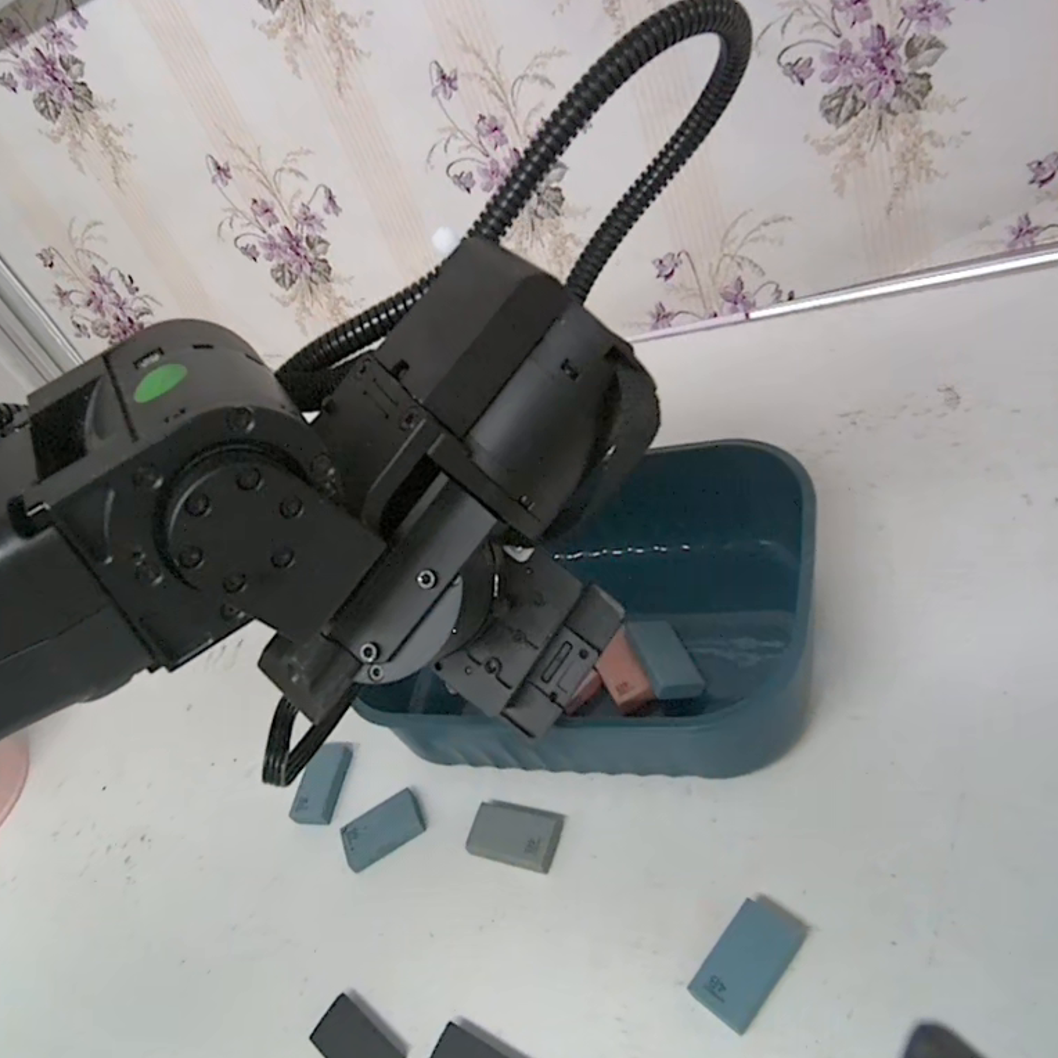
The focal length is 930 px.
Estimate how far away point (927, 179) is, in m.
0.588
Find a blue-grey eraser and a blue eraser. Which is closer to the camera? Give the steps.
Blue-grey eraser: pixel (387, 824), depth ≈ 50.5 cm
Blue eraser: pixel (765, 935), depth ≈ 38.3 cm
Compare the depths: 38.3 < 50.5
Closer: blue eraser
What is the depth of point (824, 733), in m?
0.433
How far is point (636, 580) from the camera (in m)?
0.535
